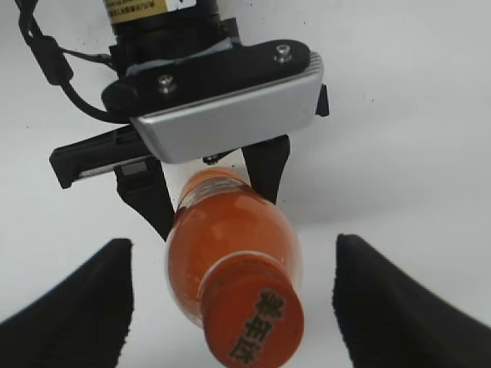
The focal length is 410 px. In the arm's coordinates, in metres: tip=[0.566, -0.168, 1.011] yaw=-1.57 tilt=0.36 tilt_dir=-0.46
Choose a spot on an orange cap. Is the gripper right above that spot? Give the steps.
Orange cap: at (252, 311)
Going straight down, the gripper lands at: (235, 268)
Offset right in the image ≈ 0.003 m
Offset up in the image ≈ -0.010 m
Image right, in the arm's axes = (cos(yaw), sin(yaw)) = (cos(-1.57), sin(-1.57)) = (0.001, -1.000)
Image up, in the arm's axes = (-sin(yaw), cos(yaw)) = (1.000, 0.001)
Move = offset right * image right + offset up * image up = 0.003 * (0.001, -1.000) + (-0.010) * (1.000, 0.001) = (-0.010, -0.003) m
Goal = tip + move = (0.566, -0.168) + (-0.010, -0.003) = (0.556, -0.171) m
Distance to move = sqrt((-0.010)^2 + (-0.003)^2) = 0.010 m
Lined up (within 0.02 m)? 0.010 < 0.02, so yes
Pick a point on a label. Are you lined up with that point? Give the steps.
Label: at (123, 14)
Going straight down, the gripper lands at: (235, 268)
Offset right in the image ≈ -0.037 m
Offset up in the image ≈ 0.098 m
Image right, in the arm's axes = (cos(yaw), sin(yaw)) = (cos(-1.57), sin(-1.57)) = (0.001, -1.000)
Image up, in the arm's axes = (-sin(yaw), cos(yaw)) = (1.000, 0.001)
Move = offset right * image right + offset up * image up = -0.037 * (0.001, -1.000) + 0.098 * (1.000, 0.001) = (0.098, 0.037) m
Goal = tip + move = (0.566, -0.168) + (0.098, 0.037) = (0.664, -0.131) m
Distance to move = sqrt(0.098^2 + 0.037^2) = 0.105 m
Lined up (within 0.02 m)? 0.105 >= 0.02, so no
